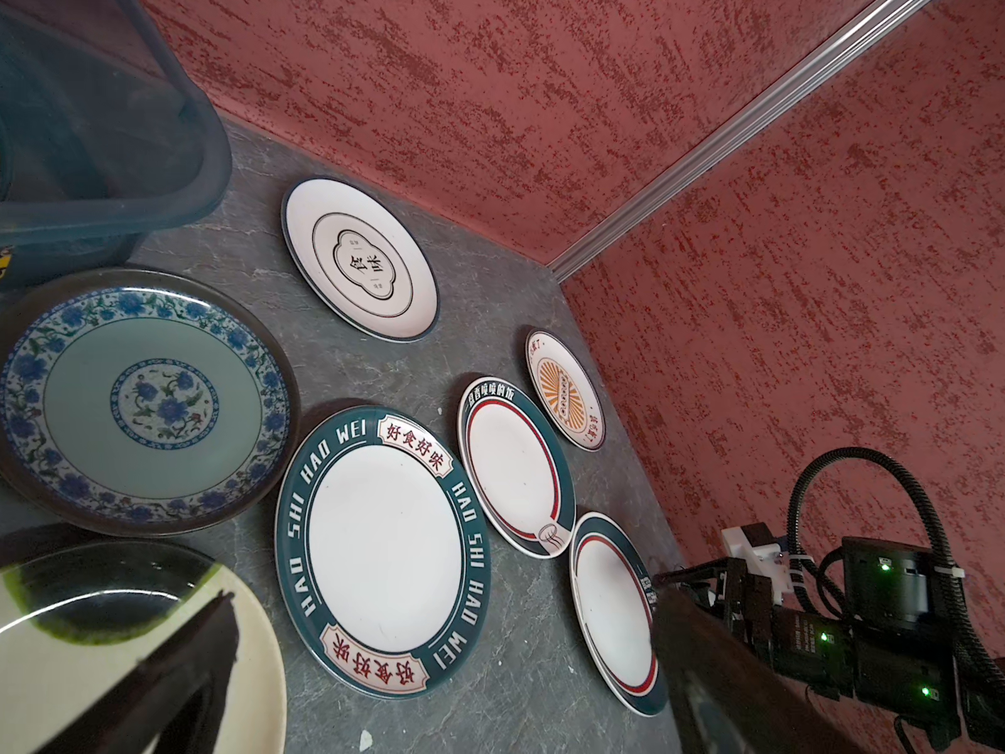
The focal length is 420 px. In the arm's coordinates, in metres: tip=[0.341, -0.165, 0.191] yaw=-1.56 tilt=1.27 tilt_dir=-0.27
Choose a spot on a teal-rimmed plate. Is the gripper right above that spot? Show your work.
Teal-rimmed plate: pixel (380, 532)
Where the gripper would land: (183, 697)
Offset right in the picture ≈ 0.098 m
Offset up in the picture ≈ 0.095 m
Picture right, in the arm's axes = (cos(yaw), sin(yaw)) = (cos(-1.56), sin(-1.56)) = (0.011, -1.000)
Picture up, in the arm's axes = (-sin(yaw), cos(yaw)) = (1.000, 0.011)
Move = offset right · picture right + offset up · picture up = 0.098 · (0.011, -1.000) + 0.095 · (1.000, 0.011) = (0.096, -0.097) m
Goal = tip + move = (0.341, -0.165) + (0.096, -0.097) = (0.437, -0.262) m
Distance to move = √(0.096² + (-0.097)²) = 0.136 m
Lined up (within 0.02 m)? 0.136 ≥ 0.02, so no
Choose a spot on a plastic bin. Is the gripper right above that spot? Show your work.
Plastic bin: pixel (66, 87)
Where the gripper would land: (183, 697)
Offset right in the picture ≈ -0.193 m
Offset up in the picture ≈ 0.311 m
Picture right, in the arm's axes = (cos(yaw), sin(yaw)) = (cos(-1.56), sin(-1.56)) = (0.011, -1.000)
Picture up, in the arm's axes = (-sin(yaw), cos(yaw)) = (1.000, 0.011)
Move = offset right · picture right + offset up · picture up = -0.193 · (0.011, -1.000) + 0.311 · (1.000, 0.011) = (0.309, 0.196) m
Goal = tip + move = (0.341, -0.165) + (0.309, 0.196) = (0.650, 0.031) m
Distance to move = √(0.309² + 0.196²) = 0.366 m
Lined up (within 0.02 m)? 0.366 ≥ 0.02, so no
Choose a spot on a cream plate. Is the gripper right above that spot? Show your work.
Cream plate: pixel (355, 252)
Where the gripper would land: (183, 697)
Offset right in the picture ≈ 0.034 m
Offset up in the picture ≈ 0.342 m
Picture right, in the arm's axes = (cos(yaw), sin(yaw)) = (cos(-1.56), sin(-1.56)) = (0.011, -1.000)
Picture up, in the arm's axes = (-sin(yaw), cos(yaw)) = (1.000, 0.011)
Move = offset right · picture right + offset up · picture up = 0.034 · (0.011, -1.000) + 0.342 · (1.000, 0.011) = (0.342, -0.030) m
Goal = tip + move = (0.341, -0.165) + (0.342, -0.030) = (0.683, -0.195) m
Distance to move = √(0.342² + (-0.030)²) = 0.343 m
Lined up (within 0.02 m)? 0.343 ≥ 0.02, so no
